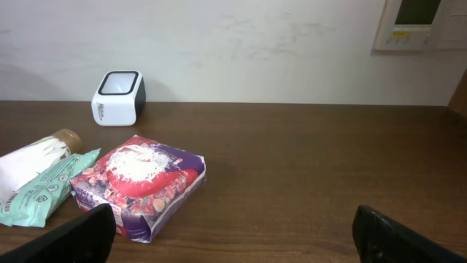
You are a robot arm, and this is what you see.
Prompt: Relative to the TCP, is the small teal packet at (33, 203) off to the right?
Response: no

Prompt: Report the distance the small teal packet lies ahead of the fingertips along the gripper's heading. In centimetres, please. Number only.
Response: 14.2

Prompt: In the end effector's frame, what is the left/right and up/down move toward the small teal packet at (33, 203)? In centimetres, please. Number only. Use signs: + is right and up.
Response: (-23.5, -12.2)

